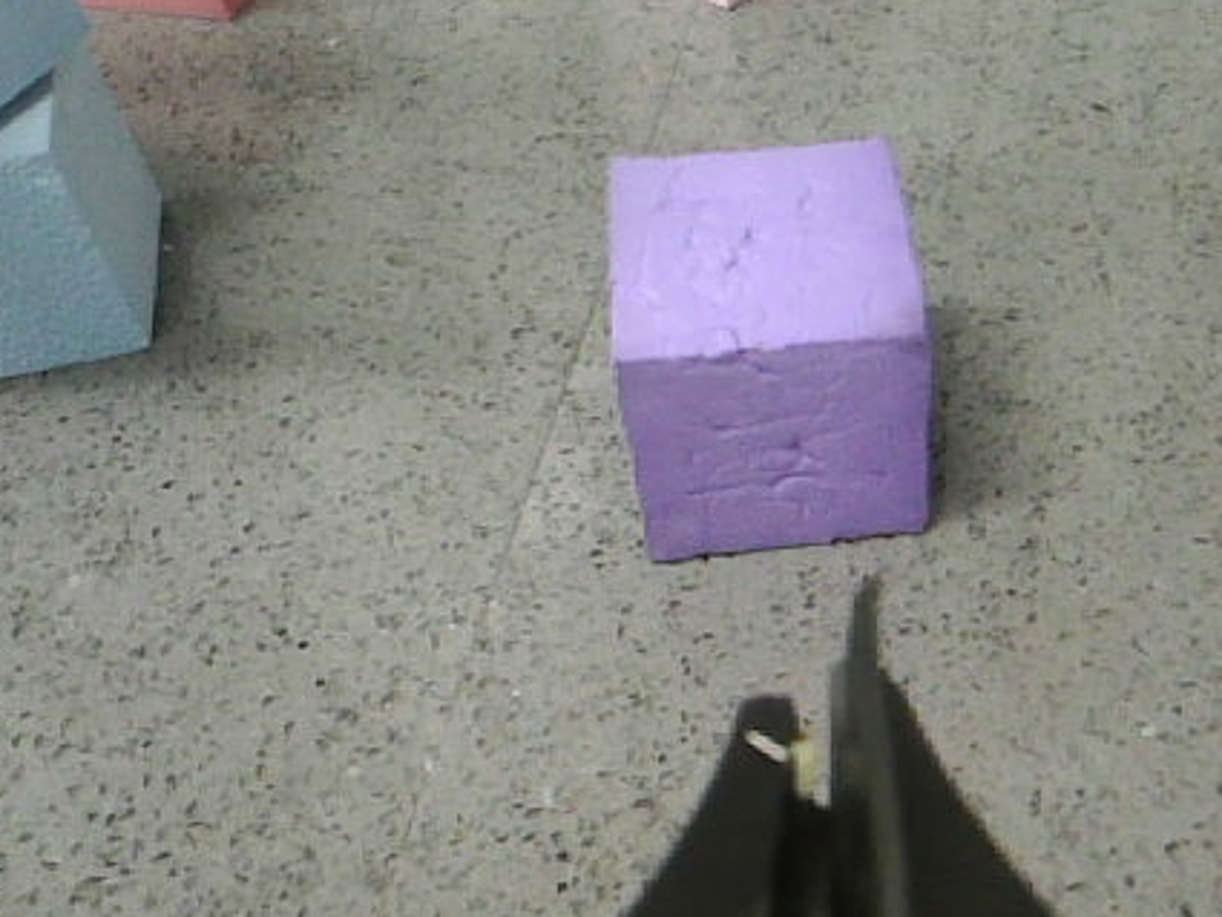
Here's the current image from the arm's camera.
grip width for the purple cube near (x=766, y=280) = 5.6 cm.
